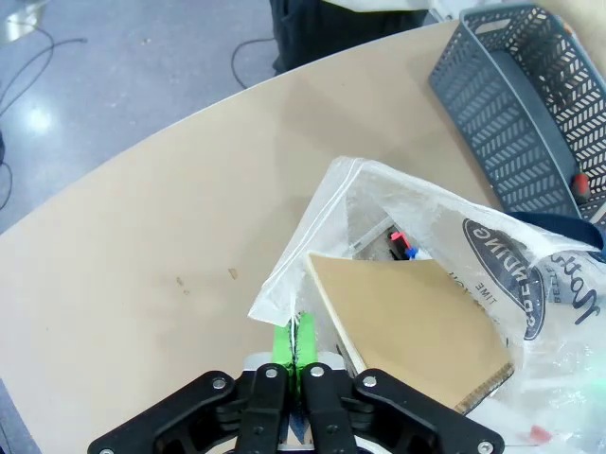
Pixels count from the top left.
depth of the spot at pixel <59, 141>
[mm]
~1307 mm

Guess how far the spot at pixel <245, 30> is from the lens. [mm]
~1449 mm

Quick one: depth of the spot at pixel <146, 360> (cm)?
~33.1 cm

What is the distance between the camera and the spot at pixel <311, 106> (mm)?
~399 mm

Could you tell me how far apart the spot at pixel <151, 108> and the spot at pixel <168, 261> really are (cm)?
~125.8 cm

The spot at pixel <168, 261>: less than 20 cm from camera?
nope

